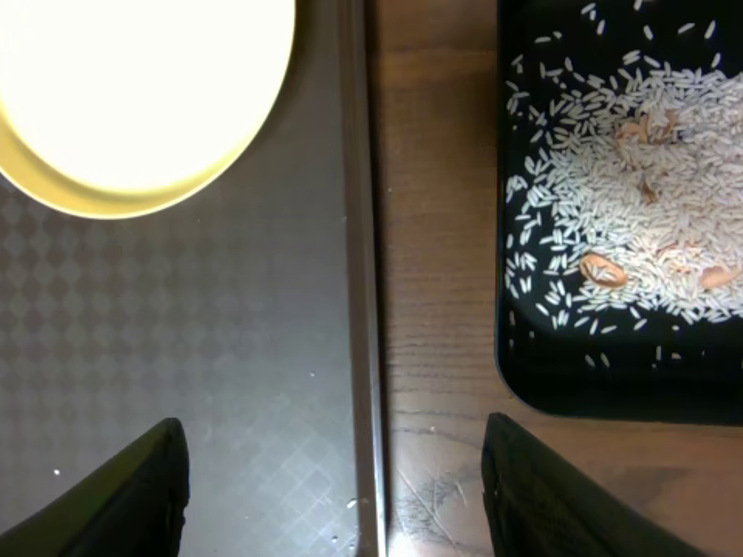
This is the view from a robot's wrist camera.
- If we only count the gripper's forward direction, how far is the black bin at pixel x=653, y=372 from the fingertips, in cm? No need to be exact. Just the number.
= 11
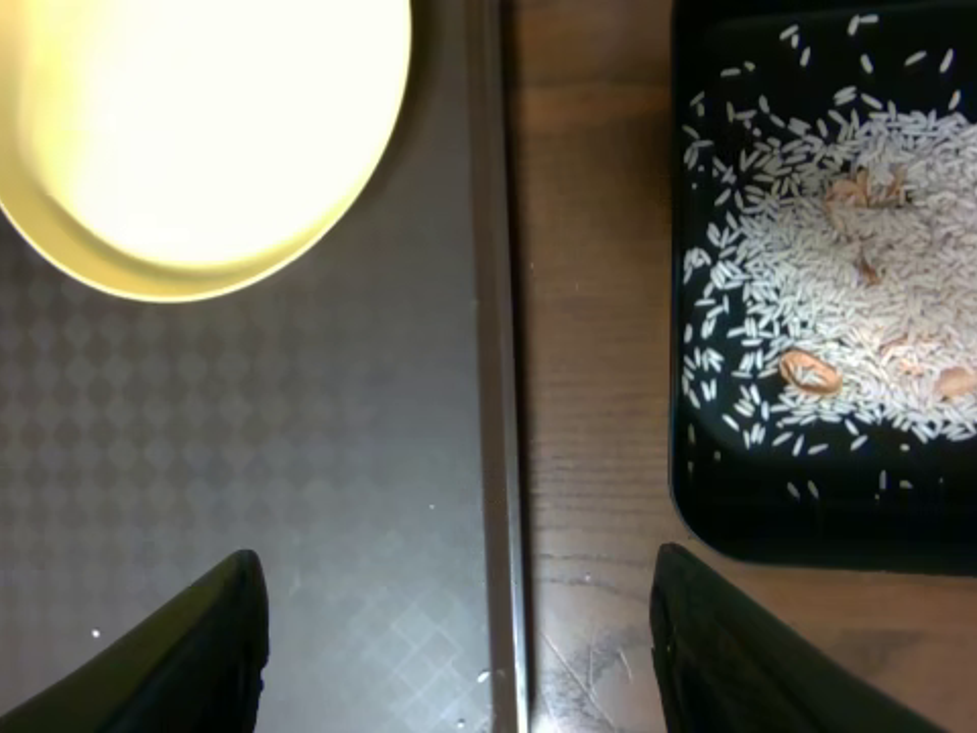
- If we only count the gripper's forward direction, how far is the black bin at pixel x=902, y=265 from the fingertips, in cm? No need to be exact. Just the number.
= 14
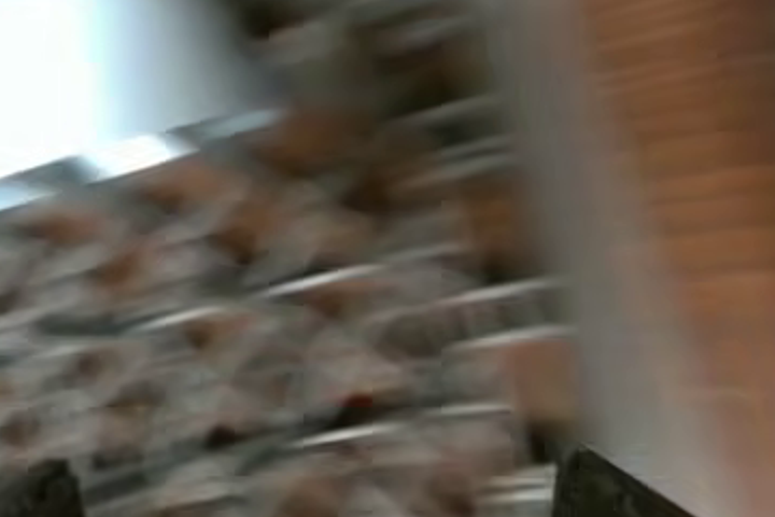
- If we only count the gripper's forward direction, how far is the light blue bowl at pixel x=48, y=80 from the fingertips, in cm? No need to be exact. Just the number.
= 14
